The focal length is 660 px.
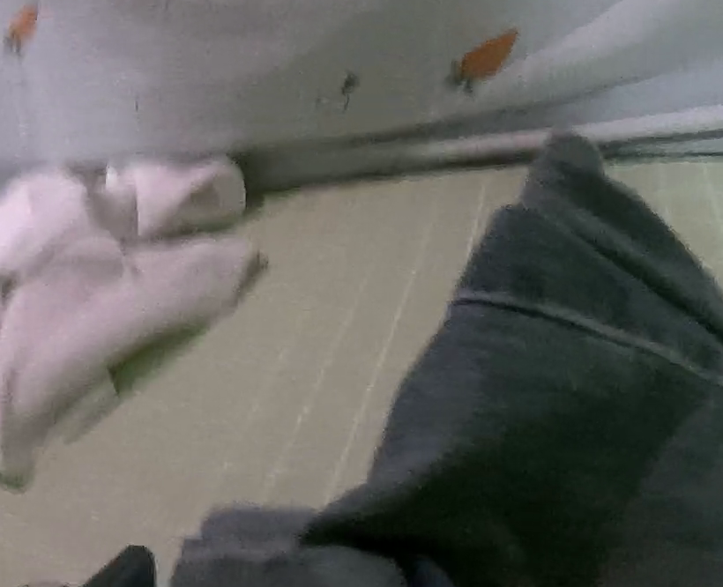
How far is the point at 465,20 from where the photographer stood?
50.2 cm

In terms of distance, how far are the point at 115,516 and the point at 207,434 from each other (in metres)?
0.081

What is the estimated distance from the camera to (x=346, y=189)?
2.102ft

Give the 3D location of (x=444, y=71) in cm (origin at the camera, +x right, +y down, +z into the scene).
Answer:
(7.3, -19.0, 53.9)

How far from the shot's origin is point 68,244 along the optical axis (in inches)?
21.41

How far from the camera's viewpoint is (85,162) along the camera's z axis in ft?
2.265

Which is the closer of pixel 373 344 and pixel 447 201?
pixel 373 344

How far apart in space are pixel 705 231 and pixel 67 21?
23.66 inches

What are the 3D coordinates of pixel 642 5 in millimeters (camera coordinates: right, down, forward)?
(221, -230, 447)

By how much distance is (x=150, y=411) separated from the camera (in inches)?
17.79

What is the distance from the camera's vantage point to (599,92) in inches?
20.15

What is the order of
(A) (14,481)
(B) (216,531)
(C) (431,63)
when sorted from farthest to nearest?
1. (C) (431,63)
2. (A) (14,481)
3. (B) (216,531)

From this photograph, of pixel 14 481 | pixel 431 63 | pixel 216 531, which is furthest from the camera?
pixel 431 63

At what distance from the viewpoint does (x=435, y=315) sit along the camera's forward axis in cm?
44.7

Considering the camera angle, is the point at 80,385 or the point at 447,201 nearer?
the point at 80,385

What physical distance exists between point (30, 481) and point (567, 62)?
1.745ft

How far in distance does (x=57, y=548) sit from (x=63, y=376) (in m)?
0.135

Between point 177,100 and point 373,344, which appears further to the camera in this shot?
point 177,100

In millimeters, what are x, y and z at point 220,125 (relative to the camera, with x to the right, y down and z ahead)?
(-134, -168, 627)

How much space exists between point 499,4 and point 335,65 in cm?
15.4

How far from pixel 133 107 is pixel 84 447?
36.2cm

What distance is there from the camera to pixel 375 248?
54.1 cm

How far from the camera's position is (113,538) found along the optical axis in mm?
361
